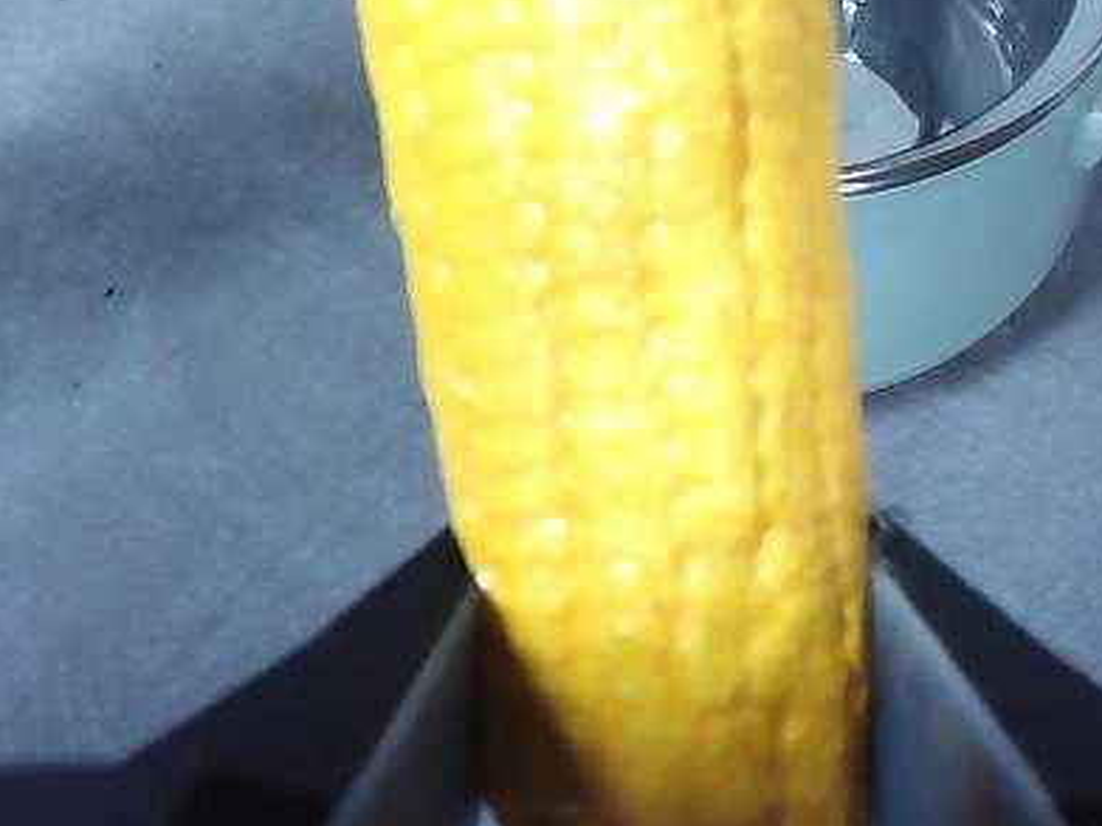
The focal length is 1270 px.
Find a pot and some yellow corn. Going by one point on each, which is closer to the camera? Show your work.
Pot: at (1021, 195), depth: about 38.0 cm
Yellow corn: at (627, 266), depth: about 9.7 cm
Compare the depths: 9.7 < 38.0
Answer: yellow corn
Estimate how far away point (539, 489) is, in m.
0.101
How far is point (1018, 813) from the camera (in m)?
0.084
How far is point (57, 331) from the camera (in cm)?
48.8
